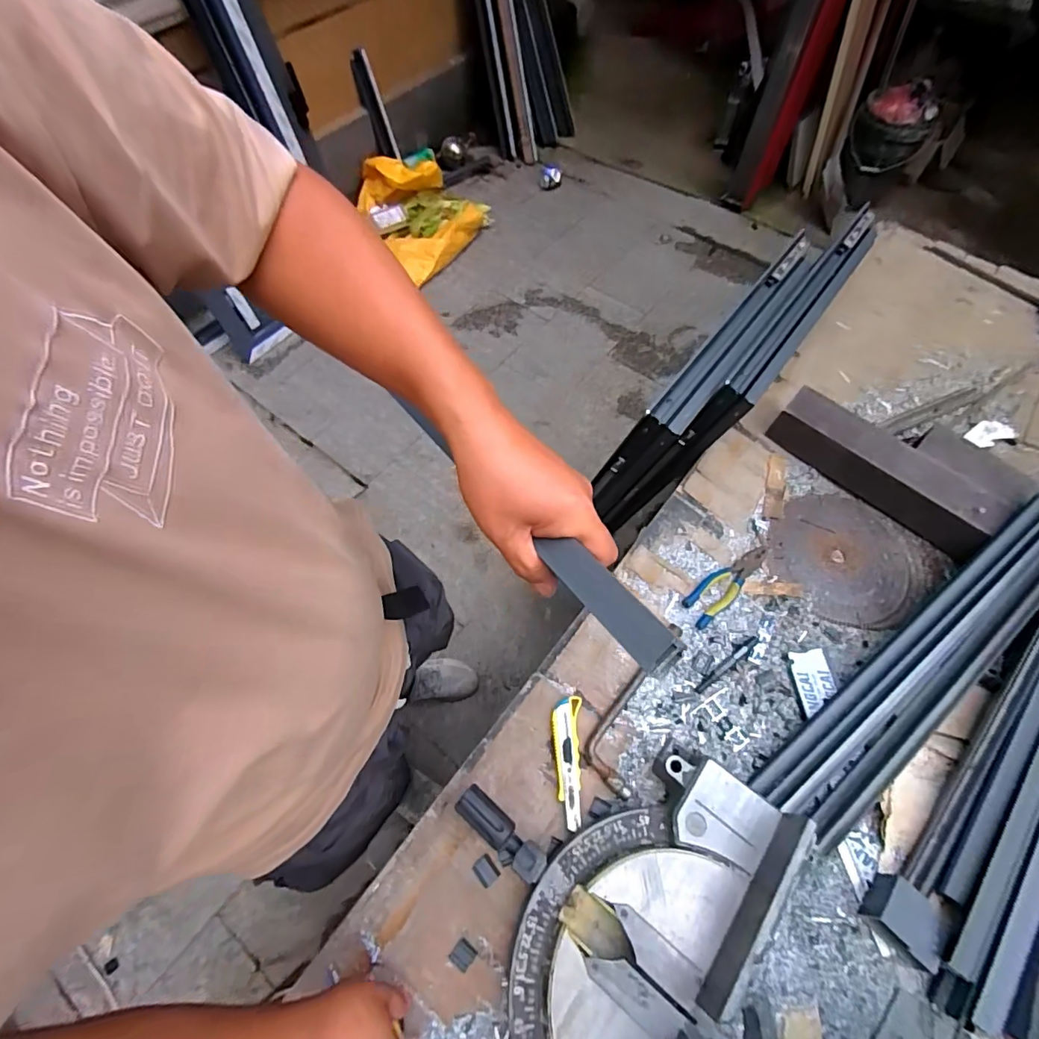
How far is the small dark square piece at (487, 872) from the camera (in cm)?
65.2
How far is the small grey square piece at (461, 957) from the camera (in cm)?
61.7
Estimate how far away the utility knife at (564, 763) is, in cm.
70.4
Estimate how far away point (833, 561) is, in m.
0.88
